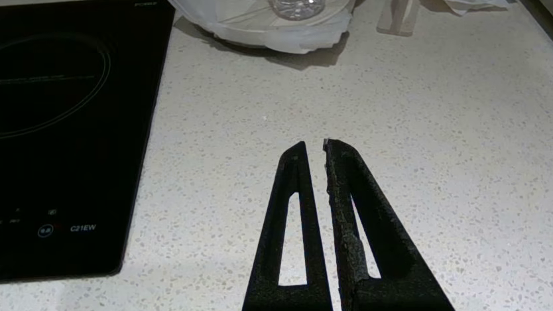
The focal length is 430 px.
Tell me the distance from the camera to the white plate seen at (327, 24). I need it in inches. Round it. Answer in a sentence.
It's about 19 in away.
What's the z-distance of pixel (228, 109) from the camera, in inches? Round it. Answer in a sentence.
The camera is 18 in from pixel (228, 109).
pixel (483, 162) vs pixel (503, 54), which is further away
Tell me briefly.
Looks like pixel (503, 54).
Tell me how far into the scene pixel (514, 150) sits, measured from the camera. I need it in inches. Round it. Tell me briefly.
Estimated at 15 in.
is the camera less than 30 in away from pixel (233, 5)
True or false?
True.
